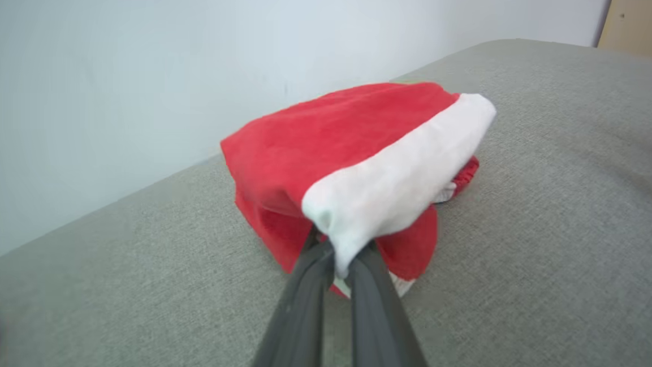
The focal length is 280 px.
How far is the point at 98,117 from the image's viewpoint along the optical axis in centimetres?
40.5

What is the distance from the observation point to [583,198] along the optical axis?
0.18 metres

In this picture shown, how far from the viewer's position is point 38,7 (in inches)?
13.16

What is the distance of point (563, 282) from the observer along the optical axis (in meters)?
0.14

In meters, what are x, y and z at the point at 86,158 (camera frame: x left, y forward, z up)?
(0.362, 0.415, 0.038)

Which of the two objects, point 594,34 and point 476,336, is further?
point 594,34

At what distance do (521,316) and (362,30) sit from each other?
551mm

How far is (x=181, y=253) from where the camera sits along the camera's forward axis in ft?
0.68

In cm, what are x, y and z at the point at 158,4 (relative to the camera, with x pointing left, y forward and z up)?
(23.2, 39.0, 24.9)

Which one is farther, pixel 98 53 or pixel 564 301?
pixel 98 53

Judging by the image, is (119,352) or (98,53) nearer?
(119,352)

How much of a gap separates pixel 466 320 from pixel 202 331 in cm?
14.7

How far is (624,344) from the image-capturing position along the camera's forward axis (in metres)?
0.12

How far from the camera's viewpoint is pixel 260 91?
0.50 meters

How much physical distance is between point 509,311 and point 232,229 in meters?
0.19

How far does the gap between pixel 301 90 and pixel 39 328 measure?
476 mm

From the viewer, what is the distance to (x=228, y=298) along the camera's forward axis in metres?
0.17
